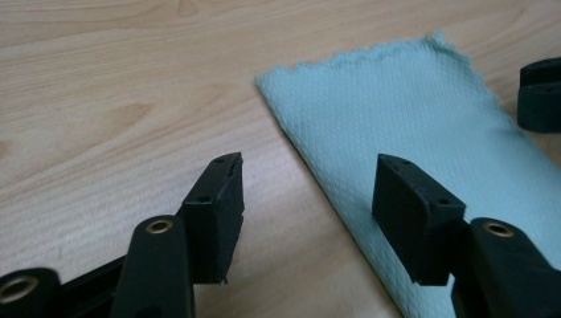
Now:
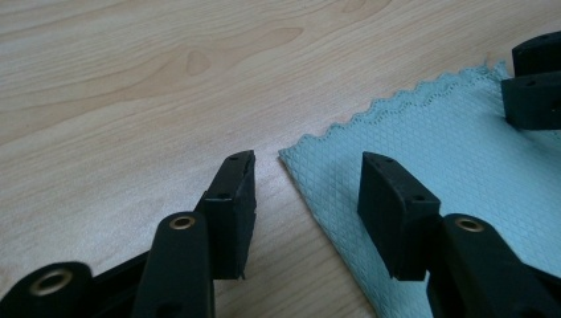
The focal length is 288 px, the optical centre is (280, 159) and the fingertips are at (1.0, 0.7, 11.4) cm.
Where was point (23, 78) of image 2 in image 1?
out of view
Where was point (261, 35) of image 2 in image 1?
out of view
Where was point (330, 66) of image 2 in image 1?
[302, 25]
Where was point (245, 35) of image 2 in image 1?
out of view
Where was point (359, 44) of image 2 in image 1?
[327, 12]
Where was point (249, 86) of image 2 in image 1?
[231, 31]
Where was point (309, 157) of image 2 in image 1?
[280, 86]
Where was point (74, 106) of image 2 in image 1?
[72, 27]
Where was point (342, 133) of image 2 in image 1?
[308, 71]
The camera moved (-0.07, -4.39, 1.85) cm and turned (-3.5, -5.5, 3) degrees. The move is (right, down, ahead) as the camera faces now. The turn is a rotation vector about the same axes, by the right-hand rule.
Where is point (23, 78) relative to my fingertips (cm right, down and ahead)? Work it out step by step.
In image 1: out of view, so can't triangulate
Depth by eye ≈ 12.6 cm
Right of the camera ≈ -11.4 cm
Down from the camera ≈ -3.6 cm
Offset = (right, down, depth) - fingertips = (-11.4, -3.6, 12.6) - (1.0, 0.7, 11.4) = (-12.4, -4.3, 1.2) cm
Between the fingers? no
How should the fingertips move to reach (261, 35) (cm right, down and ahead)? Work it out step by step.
In image 1: out of view, so can't triangulate
Depth by eye ≈ 14.9 cm
Right of the camera = (x - centre x) × depth / focal length = (261 - 280) × 14.9 / 288 = -1.0 cm
Down from the camera = (y - centre y) × depth / focal length = (35 - 159) × 14.9 / 288 = -6.4 cm
Offset = (right, down, depth) - fingertips = (-1.0, -6.4, 14.9) - (1.0, 0.7, 11.4) = (-2.0, -7.1, 3.5) cm
Between the fingers? no
